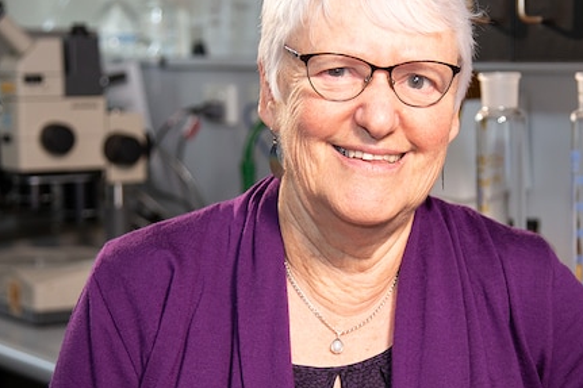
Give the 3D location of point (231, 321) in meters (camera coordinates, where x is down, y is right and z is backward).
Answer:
(0.14, -0.07, -1.42)

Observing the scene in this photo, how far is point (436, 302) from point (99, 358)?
1.24 ft

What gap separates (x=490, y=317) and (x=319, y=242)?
213 mm

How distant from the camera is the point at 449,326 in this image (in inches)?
55.7

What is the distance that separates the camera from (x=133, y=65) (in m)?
3.29

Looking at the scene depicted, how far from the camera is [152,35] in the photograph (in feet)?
11.4

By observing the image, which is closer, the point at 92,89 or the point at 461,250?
the point at 461,250

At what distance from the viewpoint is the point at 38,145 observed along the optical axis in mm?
2682

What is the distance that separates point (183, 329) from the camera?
4.60 ft

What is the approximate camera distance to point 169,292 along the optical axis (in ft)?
4.64

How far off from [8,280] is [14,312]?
0.21 feet

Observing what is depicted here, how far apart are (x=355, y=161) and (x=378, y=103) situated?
0.07 m

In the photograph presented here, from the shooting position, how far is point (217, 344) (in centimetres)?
140

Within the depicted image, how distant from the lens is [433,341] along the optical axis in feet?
4.62

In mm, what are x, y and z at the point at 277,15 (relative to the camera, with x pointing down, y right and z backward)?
(-195, -14, -1396)

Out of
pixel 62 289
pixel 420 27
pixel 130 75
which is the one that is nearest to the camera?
pixel 420 27

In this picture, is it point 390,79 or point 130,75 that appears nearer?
point 390,79

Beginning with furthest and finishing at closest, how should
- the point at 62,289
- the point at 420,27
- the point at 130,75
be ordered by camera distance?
the point at 130,75
the point at 62,289
the point at 420,27

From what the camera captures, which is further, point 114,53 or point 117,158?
point 114,53

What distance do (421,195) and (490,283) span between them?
139 mm

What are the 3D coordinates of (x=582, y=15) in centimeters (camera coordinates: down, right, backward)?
(-25, 41, -177)

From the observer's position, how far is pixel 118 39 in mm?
3518

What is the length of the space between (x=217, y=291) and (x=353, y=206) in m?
0.19
